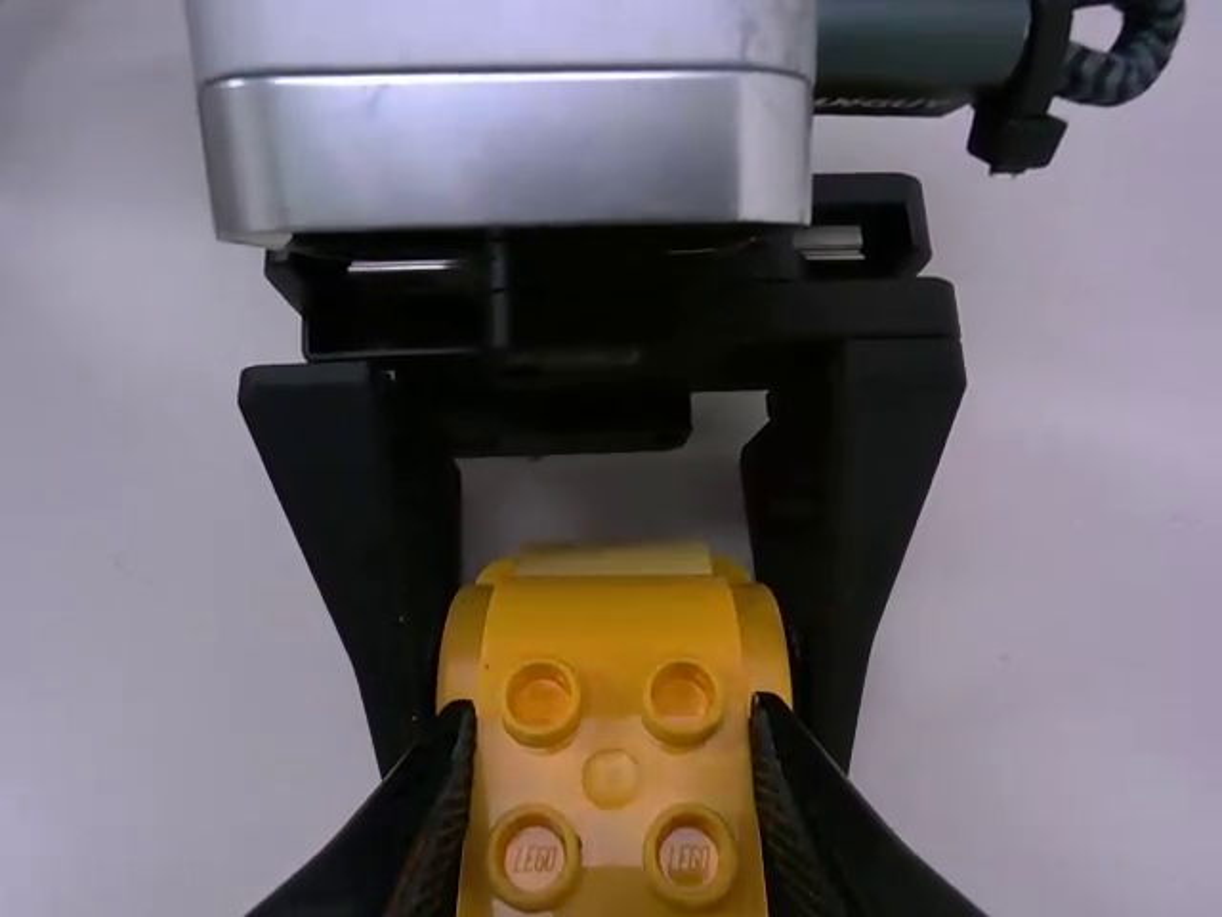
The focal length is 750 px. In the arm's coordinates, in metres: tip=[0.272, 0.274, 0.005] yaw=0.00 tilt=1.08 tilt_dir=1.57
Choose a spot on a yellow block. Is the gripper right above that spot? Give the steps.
Yellow block: pixel (608, 663)
Where the gripper would land: (618, 742)
Gap right in the image ≈ -0.001 m
Gap up in the image ≈ 0.008 m
Image right, in the arm's axes = (cos(yaw), sin(yaw)) = (cos(0.00), sin(0.00)) = (1.000, 0.000)
Image up, in the arm's axes = (-sin(yaw), cos(yaw)) = (0.000, 1.000)
Move = gap right × image right + gap up × image up = -0.001 × (1.000, 0.000) + 0.008 × (0.000, 1.000) = (-0.001, 0.008) m
Target = tip + move = (0.272, 0.274) + (-0.001, 0.008) = (0.271, 0.282) m
Distance to move = √((-0.001)² + 0.008²) = 0.008 m
Lined up (within 0.02 m)? 0.008 < 0.02, so yes
